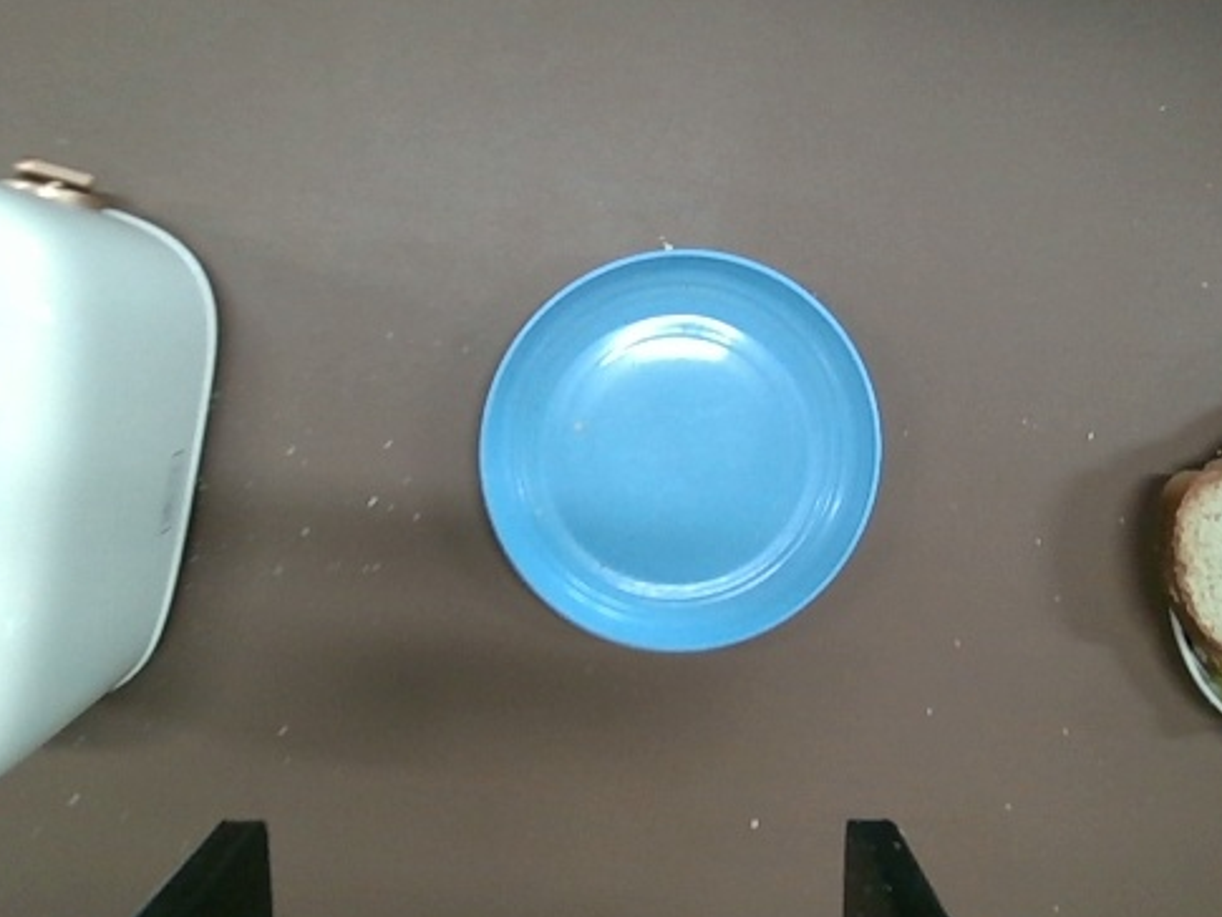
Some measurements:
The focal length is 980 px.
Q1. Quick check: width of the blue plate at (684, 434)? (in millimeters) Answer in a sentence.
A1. The estimated width of the blue plate at (684, 434) is 196 millimetres.

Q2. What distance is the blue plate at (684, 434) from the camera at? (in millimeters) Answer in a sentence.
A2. The distance from the camera to the blue plate at (684, 434) is 494 millimetres.

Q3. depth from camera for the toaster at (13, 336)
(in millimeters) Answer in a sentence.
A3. Relative to the camera, the toaster at (13, 336) sits at a depth of 309 millimetres.

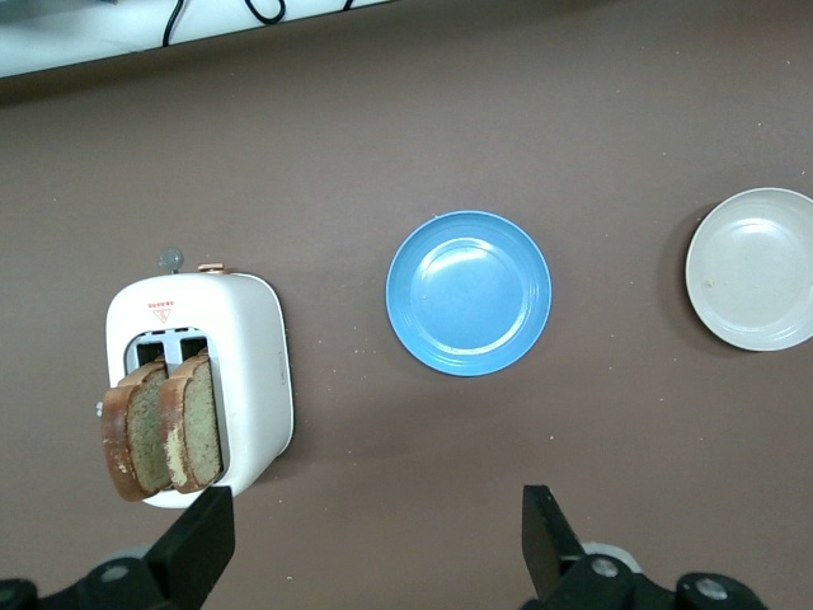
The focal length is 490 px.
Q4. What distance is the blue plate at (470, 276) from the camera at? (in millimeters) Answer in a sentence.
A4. The distance from the camera to the blue plate at (470, 276) is 606 millimetres.

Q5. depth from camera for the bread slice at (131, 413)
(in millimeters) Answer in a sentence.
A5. Relative to the camera, the bread slice at (131, 413) sits at a depth of 395 millimetres.

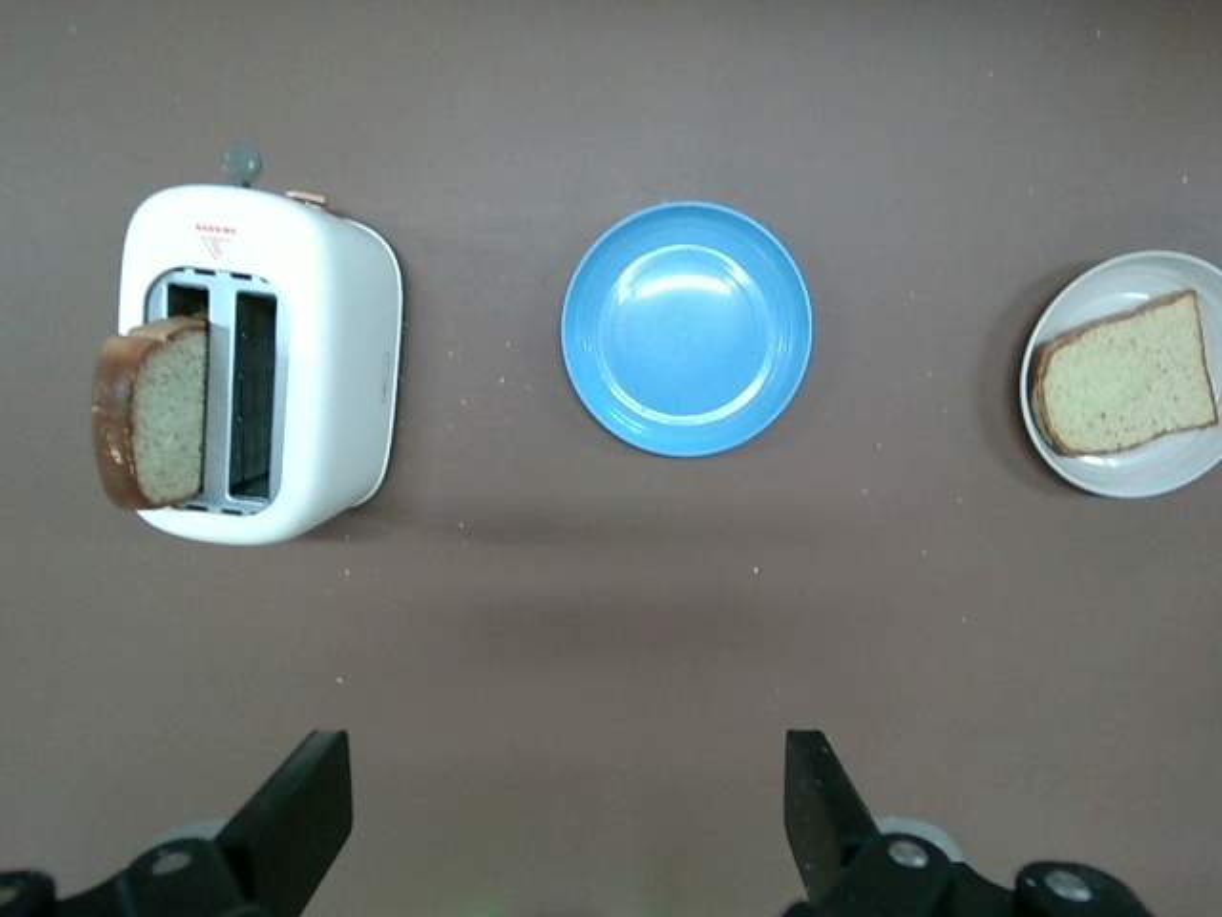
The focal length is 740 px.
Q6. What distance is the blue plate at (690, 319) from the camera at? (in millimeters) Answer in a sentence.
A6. The distance from the camera to the blue plate at (690, 319) is 599 millimetres.

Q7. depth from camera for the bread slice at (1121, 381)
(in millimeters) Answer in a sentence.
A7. Relative to the camera, the bread slice at (1121, 381) sits at a depth of 602 millimetres.

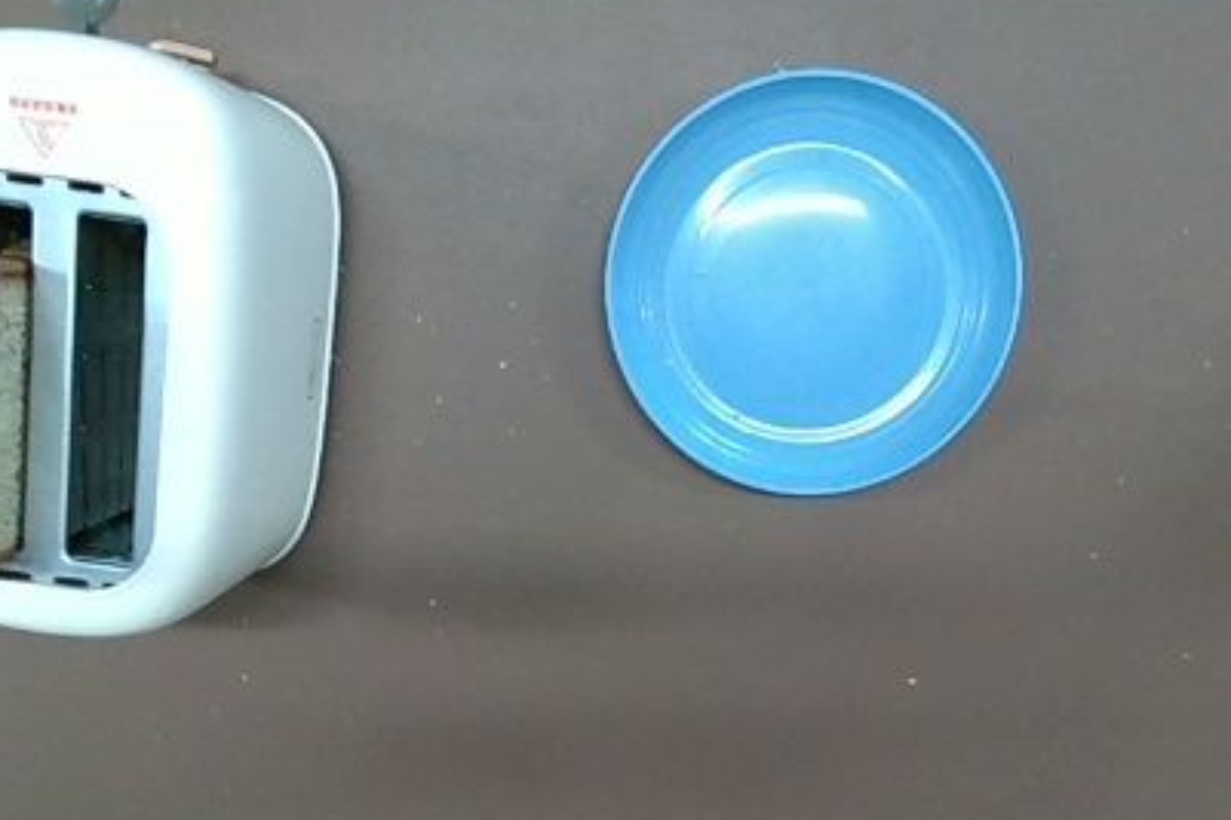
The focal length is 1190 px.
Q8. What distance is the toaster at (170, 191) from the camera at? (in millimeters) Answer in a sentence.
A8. The distance from the camera to the toaster at (170, 191) is 422 millimetres.

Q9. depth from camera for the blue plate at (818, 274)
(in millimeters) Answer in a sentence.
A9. Relative to the camera, the blue plate at (818, 274) sits at a depth of 580 millimetres.

